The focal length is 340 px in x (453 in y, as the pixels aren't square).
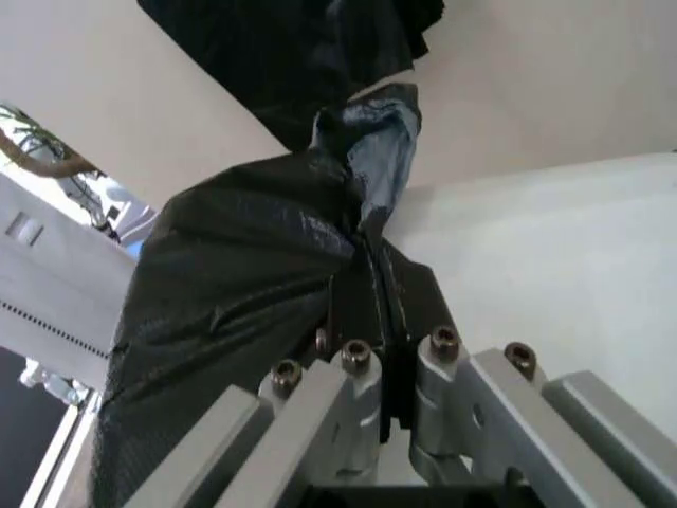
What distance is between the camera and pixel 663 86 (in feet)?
1.36

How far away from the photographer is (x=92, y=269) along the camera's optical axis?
4.066 ft

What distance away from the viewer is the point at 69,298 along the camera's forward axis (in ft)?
3.85

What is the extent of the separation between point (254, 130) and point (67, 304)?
1001 millimetres

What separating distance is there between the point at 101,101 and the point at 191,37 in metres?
0.29

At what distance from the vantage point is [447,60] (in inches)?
17.97

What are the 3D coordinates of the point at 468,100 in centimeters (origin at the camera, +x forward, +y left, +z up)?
(48.4, -19.0, 16.6)

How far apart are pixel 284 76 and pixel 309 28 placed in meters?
0.08

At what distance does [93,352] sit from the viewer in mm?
1187

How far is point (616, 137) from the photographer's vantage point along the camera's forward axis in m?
0.47

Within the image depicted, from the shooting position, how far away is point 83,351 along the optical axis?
1174 mm

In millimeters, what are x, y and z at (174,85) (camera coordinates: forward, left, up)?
(572, 268, 215)

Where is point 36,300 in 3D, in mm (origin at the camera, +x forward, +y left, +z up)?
(1117, 976, -107)

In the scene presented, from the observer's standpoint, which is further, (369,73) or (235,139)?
(235,139)

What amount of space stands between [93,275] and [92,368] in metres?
0.25

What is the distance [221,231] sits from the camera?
0.536 ft

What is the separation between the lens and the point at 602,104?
17.57 inches

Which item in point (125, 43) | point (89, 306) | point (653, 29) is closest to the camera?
point (653, 29)

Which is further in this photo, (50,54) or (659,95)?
(50,54)

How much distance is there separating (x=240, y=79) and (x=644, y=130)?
21.99 inches

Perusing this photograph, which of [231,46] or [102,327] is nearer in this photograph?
[231,46]

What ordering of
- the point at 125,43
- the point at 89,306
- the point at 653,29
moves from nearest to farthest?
1. the point at 653,29
2. the point at 125,43
3. the point at 89,306

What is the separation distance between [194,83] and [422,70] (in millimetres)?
362
